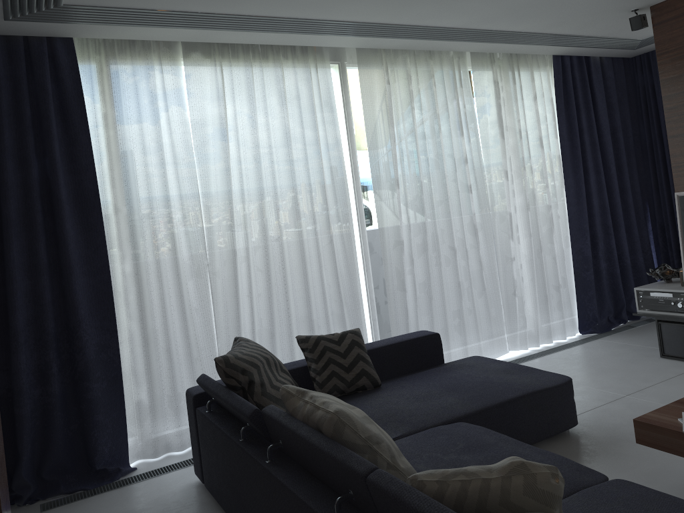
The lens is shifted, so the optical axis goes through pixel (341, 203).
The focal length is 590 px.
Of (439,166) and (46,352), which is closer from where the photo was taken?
(46,352)

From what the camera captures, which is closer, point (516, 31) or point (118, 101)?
point (118, 101)

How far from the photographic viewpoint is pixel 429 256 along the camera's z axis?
4.62 meters

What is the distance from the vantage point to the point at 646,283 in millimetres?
5725

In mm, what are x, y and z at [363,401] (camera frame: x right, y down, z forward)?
(112, 1050, 3141)

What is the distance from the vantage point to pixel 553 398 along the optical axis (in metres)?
3.13

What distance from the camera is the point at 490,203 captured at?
4.93 metres

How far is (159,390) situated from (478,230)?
108 inches

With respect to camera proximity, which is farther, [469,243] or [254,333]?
[469,243]

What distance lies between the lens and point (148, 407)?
3.58 metres

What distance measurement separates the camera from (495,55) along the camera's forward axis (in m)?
5.12

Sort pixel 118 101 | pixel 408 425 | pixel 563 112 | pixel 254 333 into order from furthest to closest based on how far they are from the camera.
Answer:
pixel 563 112 → pixel 254 333 → pixel 118 101 → pixel 408 425

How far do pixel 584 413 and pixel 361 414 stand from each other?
2007 mm

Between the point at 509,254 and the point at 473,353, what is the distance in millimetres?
880

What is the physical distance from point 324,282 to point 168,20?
2003 millimetres

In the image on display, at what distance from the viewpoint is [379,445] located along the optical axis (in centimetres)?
198

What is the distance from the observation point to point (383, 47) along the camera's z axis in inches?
175

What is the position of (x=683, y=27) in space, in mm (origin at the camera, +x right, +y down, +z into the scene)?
(2341, -1207, 4042)

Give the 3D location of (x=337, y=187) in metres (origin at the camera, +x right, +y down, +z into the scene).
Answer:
(-0.03, -0.12, 4.33)

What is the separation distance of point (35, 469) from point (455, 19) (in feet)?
12.2

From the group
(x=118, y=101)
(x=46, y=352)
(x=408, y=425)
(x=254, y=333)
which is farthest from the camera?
(x=254, y=333)

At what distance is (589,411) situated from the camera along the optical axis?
3490 mm

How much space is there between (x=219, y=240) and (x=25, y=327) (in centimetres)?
123
